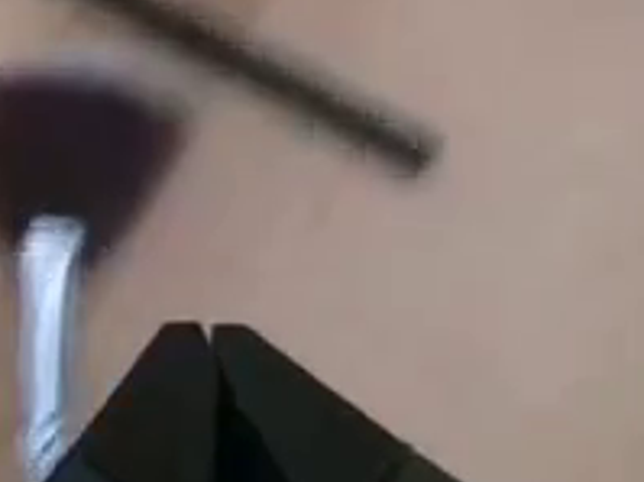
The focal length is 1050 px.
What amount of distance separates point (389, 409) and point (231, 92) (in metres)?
0.06

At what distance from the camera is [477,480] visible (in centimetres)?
16.3

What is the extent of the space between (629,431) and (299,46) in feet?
0.26

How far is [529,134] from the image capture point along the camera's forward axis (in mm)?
179

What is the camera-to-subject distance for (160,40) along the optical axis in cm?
17.2

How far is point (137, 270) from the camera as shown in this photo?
0.16 m

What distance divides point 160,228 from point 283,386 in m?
0.08

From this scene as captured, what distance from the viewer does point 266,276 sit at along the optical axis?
16.5 cm

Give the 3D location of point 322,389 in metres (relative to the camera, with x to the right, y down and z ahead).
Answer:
(0.000, 0.012, 0.089)

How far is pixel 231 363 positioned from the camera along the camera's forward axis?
9.4cm

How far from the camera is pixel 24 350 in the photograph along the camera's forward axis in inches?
6.11

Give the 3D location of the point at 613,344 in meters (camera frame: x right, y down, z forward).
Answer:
(0.043, 0.016, 0.173)

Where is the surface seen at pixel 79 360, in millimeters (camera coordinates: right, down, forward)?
(-37, 18, 157)

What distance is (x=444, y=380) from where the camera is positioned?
16.6cm

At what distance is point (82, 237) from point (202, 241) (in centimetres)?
1.9

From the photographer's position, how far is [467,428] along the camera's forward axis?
0.17 m

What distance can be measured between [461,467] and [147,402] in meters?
0.09

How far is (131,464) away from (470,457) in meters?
0.10
